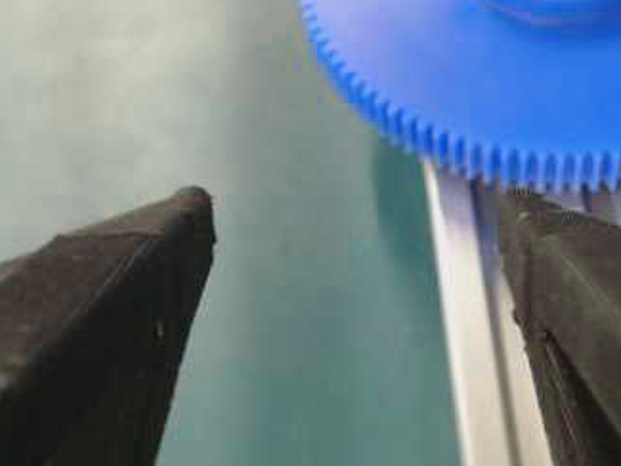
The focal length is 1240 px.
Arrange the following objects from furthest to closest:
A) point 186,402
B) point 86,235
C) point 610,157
1. point 186,402
2. point 610,157
3. point 86,235

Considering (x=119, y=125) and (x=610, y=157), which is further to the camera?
(x=119, y=125)

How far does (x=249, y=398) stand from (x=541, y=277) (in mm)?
212

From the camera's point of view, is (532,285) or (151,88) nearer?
(532,285)

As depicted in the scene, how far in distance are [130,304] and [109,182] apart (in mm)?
267

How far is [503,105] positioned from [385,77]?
1.27 inches

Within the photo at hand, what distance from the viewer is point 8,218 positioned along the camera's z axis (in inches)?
14.88

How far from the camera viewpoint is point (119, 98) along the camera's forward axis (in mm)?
398

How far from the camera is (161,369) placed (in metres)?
0.14

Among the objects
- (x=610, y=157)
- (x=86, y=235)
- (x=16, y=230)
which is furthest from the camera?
(x=16, y=230)

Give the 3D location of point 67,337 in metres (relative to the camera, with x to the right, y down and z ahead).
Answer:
(-0.019, 0.008, 0.101)

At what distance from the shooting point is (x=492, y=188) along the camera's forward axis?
1.160 ft

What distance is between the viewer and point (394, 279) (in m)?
0.35

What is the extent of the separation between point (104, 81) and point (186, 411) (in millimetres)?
121

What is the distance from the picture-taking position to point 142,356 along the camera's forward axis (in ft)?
0.43

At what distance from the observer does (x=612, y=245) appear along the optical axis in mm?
123

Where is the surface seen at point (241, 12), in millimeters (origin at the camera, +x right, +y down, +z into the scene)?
(-23, -73, 411)

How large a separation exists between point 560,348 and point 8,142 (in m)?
0.29

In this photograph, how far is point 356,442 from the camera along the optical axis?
1.075 feet

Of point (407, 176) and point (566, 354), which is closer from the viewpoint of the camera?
point (566, 354)

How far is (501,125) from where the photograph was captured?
312mm

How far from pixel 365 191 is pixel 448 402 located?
0.234 ft

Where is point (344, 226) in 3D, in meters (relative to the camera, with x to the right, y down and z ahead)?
(0.010, -0.002, 0.363)
